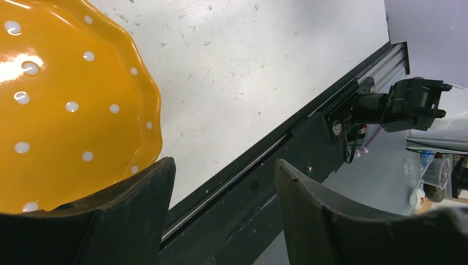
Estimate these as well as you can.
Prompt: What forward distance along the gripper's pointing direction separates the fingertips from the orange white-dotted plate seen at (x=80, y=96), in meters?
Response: Approx. 0.057 meters.

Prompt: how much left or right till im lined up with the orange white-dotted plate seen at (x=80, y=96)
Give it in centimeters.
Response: Left by 11.4 centimeters.

